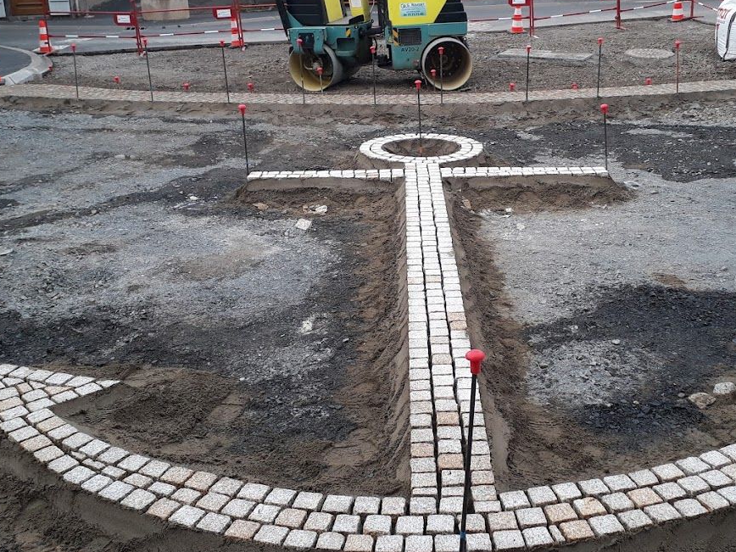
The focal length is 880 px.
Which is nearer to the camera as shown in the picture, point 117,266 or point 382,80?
point 117,266

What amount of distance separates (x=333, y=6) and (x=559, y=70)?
3.79 m

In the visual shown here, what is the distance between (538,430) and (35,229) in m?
4.85

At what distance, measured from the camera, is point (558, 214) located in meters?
7.27

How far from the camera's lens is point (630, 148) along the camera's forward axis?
913 cm

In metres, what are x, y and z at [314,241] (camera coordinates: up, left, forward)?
(0.27, 0.41, 6.91)

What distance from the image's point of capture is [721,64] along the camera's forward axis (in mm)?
13027

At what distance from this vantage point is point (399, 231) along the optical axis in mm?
6695

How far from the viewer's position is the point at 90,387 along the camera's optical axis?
15.5 ft

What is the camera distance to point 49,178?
890 cm

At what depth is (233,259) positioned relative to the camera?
655 cm

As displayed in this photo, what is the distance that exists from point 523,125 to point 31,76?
8.36m

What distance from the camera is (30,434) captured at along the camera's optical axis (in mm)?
4280

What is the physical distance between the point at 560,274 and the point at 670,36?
36.9ft

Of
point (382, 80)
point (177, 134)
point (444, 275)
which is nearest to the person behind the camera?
point (444, 275)

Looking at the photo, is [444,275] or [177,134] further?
[177,134]

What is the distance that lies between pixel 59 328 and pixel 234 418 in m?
1.64

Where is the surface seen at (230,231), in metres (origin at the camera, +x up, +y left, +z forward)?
(0.36, 1.09, 7.16)

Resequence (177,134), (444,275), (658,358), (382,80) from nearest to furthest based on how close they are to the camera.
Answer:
(658,358)
(444,275)
(177,134)
(382,80)

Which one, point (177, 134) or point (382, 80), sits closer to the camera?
point (177, 134)

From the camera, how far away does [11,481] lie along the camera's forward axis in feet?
13.4

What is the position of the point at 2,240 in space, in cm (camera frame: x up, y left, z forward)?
(28, 283, 714)

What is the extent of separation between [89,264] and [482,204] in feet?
10.5
